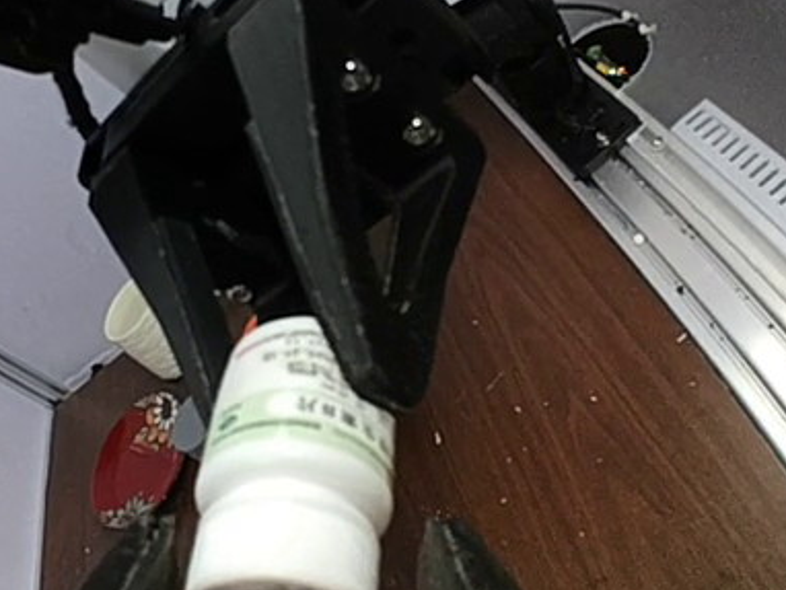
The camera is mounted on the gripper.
Query: Tell me the distance from the viewpoint to the white round cap seen at 284,568.
Result: approximately 7.6 centimetres
